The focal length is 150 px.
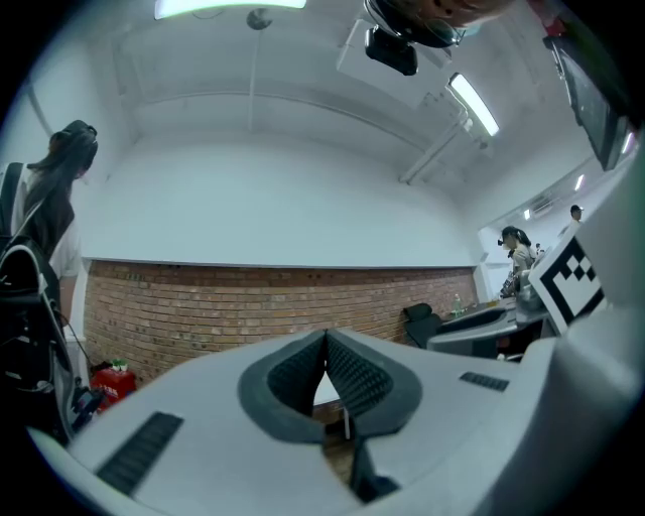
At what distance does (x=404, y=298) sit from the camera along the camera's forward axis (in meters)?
1.468

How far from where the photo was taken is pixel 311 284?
1210 mm

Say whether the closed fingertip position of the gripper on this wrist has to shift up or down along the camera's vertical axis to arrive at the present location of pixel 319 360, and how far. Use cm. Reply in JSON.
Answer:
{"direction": "down", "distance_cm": 2.1}

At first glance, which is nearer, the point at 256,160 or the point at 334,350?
the point at 334,350

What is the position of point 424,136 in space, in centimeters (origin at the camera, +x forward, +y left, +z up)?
(159.8, -144.5, 173.8)

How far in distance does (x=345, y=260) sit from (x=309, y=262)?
0.965 ft

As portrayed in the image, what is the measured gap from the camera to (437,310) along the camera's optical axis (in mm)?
1590

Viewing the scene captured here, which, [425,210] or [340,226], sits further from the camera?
[425,210]

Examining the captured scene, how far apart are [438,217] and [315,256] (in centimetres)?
214.8

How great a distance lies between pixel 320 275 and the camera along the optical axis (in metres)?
1.258

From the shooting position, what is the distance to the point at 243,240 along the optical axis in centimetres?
100.5

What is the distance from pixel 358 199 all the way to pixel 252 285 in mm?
1286

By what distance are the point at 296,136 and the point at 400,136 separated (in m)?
1.344

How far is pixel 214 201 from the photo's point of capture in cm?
101.4

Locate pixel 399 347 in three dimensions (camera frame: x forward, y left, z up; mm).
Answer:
(76, -44, -52)

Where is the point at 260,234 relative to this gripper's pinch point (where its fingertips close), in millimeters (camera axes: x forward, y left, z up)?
(950, 472, 223)

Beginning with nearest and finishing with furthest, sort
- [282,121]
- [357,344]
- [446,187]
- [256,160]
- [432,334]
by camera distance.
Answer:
[357,344] → [432,334] → [256,160] → [282,121] → [446,187]

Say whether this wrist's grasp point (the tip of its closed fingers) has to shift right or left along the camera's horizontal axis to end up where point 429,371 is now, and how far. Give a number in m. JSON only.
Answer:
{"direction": "right", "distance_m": 0.038}

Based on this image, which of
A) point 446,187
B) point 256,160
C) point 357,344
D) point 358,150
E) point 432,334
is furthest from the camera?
point 446,187

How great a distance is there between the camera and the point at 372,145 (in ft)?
5.722

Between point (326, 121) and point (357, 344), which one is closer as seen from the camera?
point (357, 344)

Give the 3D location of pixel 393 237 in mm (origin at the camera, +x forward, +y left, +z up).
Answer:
(1492, -722, 209)

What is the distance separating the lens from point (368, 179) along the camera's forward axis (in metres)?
1.675

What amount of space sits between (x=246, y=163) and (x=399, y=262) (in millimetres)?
1763

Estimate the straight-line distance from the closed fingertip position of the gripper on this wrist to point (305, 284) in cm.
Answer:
110.6

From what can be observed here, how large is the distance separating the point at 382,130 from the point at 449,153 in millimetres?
1354

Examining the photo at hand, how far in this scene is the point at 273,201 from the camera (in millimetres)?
1180
